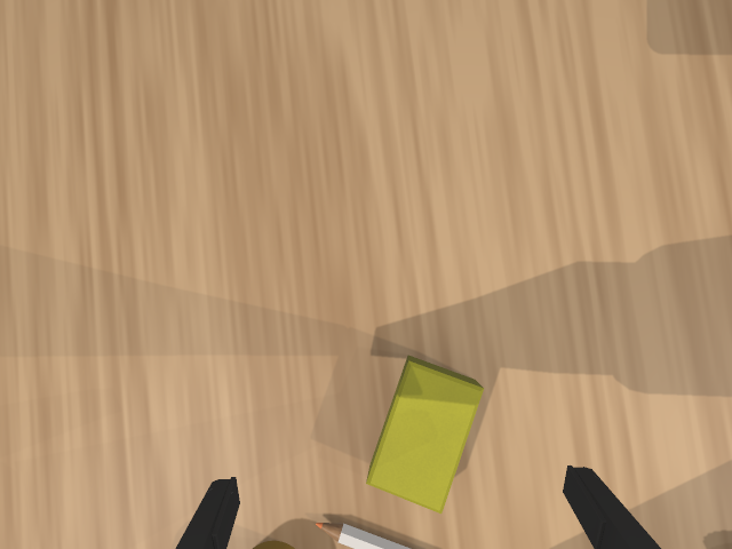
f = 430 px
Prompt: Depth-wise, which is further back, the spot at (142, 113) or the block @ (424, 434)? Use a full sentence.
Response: Between the spot at (142, 113) and the block @ (424, 434), the more distant from the lens is the spot at (142, 113).

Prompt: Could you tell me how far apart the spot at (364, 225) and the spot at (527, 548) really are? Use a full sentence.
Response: The estimated distance from the spot at (527, 548) to the spot at (364, 225) is 14.2 centimeters.

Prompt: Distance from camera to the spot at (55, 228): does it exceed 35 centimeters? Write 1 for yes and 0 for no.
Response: 0

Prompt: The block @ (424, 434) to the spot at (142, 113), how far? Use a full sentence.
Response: As the crow flies, the block @ (424, 434) to the spot at (142, 113) is 18.0 centimeters.

